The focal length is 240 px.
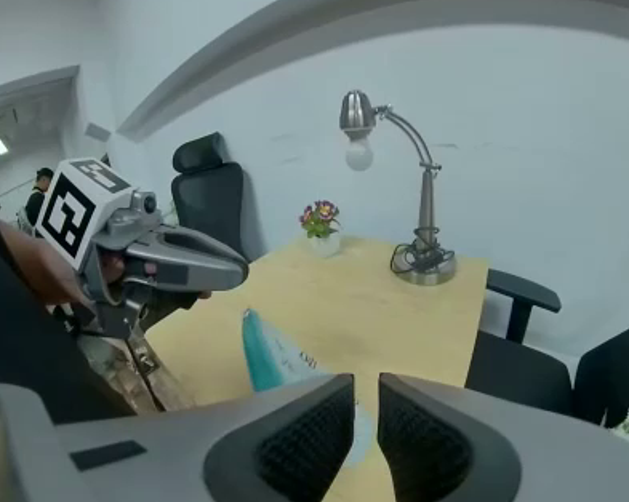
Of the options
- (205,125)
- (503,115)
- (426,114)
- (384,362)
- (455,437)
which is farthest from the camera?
(205,125)

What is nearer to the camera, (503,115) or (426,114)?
(503,115)

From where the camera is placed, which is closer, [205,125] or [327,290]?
[327,290]

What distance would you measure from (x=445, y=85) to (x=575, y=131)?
392 millimetres

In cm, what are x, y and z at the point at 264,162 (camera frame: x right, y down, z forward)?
(-22.9, -39.4, 105.7)

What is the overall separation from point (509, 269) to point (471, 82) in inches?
23.84

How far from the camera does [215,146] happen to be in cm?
111.6

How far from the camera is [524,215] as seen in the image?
0.55 m

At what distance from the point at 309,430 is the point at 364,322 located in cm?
37.5

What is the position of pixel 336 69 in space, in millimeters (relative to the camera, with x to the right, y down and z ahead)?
(52, -615, 707)

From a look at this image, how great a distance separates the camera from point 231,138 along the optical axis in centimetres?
111.7

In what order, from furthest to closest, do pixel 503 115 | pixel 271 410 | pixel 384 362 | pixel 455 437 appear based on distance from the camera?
1. pixel 503 115
2. pixel 384 362
3. pixel 271 410
4. pixel 455 437

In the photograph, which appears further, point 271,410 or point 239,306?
point 239,306

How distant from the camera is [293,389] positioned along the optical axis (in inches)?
3.67

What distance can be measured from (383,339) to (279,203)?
0.86 metres

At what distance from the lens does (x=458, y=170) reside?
2.050ft

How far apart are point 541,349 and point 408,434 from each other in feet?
3.53

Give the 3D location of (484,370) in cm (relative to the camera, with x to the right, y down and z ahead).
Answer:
(43.3, 32.0, 49.1)

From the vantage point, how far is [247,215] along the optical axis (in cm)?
127.5

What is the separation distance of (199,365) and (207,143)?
108.7 centimetres

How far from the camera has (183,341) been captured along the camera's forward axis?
45.9 cm

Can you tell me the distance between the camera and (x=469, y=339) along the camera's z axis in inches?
13.07

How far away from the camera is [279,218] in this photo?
1.15 m
